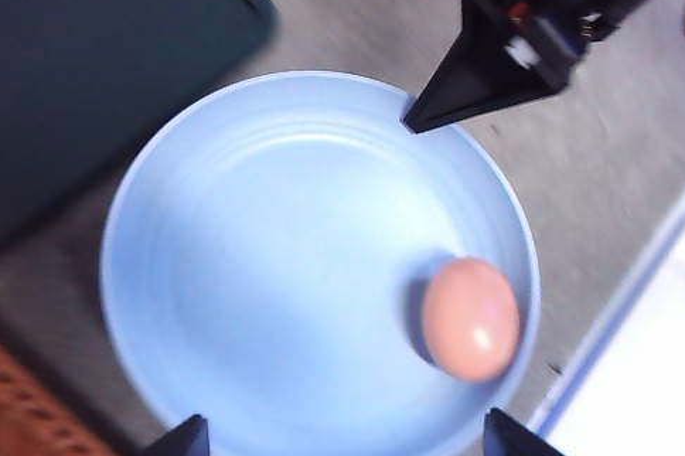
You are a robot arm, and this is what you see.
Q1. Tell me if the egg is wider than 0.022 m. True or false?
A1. True

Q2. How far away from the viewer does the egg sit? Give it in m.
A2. 0.323 m

